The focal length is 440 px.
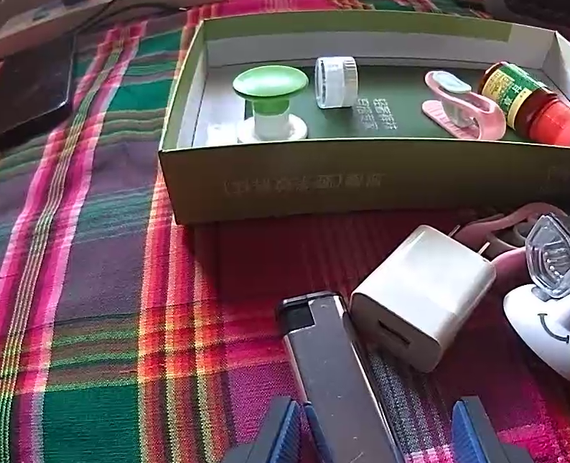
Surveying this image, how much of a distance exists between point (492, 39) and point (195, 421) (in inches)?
11.29

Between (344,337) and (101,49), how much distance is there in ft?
1.05

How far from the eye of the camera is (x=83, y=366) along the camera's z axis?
13.8 cm

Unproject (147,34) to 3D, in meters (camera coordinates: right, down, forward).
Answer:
(-0.119, -0.164, 0.331)

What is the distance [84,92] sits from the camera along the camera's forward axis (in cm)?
27.2

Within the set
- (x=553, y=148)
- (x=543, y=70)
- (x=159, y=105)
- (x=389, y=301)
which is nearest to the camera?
(x=389, y=301)

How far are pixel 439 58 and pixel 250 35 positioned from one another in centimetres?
12.4

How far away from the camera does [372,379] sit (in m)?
0.12

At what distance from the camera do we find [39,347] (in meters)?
0.14

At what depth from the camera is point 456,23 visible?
9.98 inches

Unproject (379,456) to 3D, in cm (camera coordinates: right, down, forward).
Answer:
(2.3, 5.9, 10.4)

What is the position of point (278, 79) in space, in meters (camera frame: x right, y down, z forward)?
(-0.005, -0.068, 0.190)

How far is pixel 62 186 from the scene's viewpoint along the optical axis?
0.673ft

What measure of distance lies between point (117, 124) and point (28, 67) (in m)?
0.16

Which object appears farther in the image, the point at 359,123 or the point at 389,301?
the point at 359,123

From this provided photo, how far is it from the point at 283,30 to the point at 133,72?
10.6 centimetres

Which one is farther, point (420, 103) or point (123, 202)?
point (420, 103)

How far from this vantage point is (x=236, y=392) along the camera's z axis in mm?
129

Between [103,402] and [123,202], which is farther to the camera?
[123,202]

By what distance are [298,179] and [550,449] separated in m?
0.13

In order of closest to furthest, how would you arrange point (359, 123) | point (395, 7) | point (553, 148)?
point (553, 148) → point (359, 123) → point (395, 7)

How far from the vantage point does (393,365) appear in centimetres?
13.2

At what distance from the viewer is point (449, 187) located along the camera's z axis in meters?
0.17
